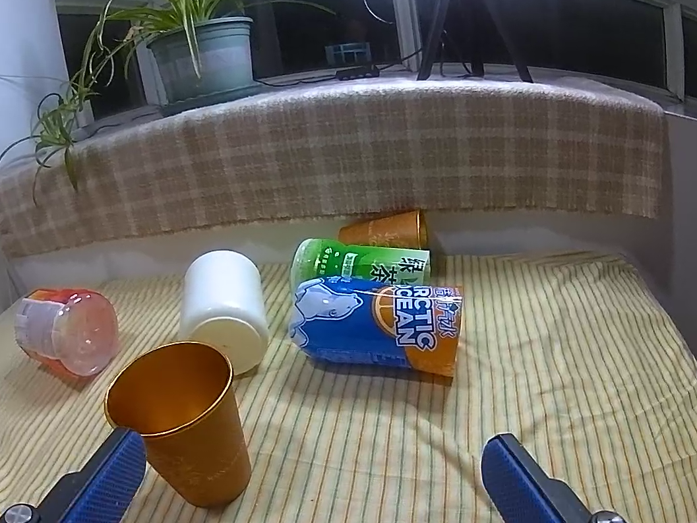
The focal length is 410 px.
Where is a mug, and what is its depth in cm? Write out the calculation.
Pixel: (225, 310)
Edges: (181, 306), (266, 315)
Span in the image = √((266 − 181)² + (315 − 306)²) = 85 px
Actual span ≈ 6.7 cm
Depth = focal length × actual span ÷ span in the image = 410 × 6.7 ÷ 85 = 32.3 cm
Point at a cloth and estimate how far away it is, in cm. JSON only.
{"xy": [373, 514], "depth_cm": 21.0}
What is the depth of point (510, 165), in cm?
35.7
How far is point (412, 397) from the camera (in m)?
0.281
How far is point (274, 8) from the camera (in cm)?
92.0
